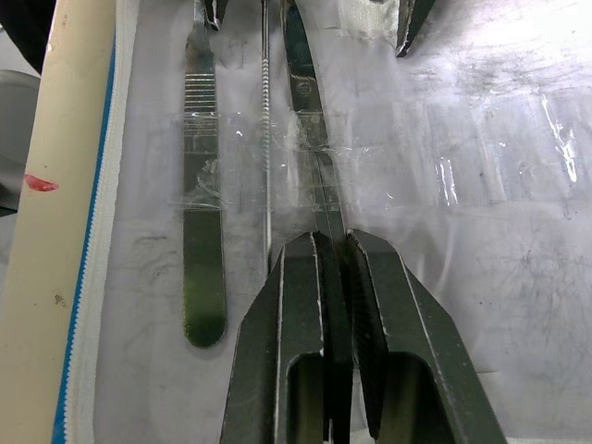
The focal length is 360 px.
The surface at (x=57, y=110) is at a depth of 11.3 centimeters.
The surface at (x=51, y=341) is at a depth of 9.4 centimeters.
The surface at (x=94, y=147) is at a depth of 11.1 centimeters.
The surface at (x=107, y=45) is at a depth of 12.1 centimeters.
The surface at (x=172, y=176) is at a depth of 10.6 centimeters.
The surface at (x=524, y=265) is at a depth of 10.2 centimeters.
